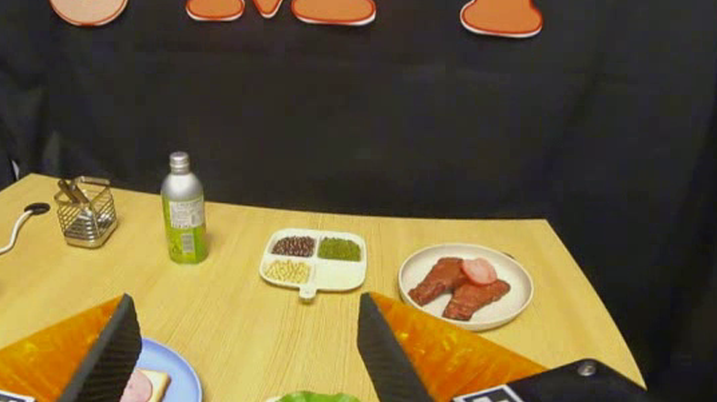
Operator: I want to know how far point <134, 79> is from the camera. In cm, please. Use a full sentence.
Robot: Along the camera's viewing axis, point <134, 79> is 84.1 centimetres out.
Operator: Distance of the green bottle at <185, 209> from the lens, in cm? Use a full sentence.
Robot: The distance from the camera to the green bottle at <185, 209> is 60.5 centimetres.
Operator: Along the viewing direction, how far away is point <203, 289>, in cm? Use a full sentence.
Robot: The depth of point <203, 289> is 60.8 centimetres.
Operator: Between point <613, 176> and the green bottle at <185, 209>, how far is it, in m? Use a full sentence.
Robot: The segment joining the green bottle at <185, 209> and point <613, 176> has a length of 0.861 metres.
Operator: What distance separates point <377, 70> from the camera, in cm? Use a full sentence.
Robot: Point <377, 70> is at a depth of 78.1 centimetres.
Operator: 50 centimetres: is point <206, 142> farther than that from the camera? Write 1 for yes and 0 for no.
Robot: 1
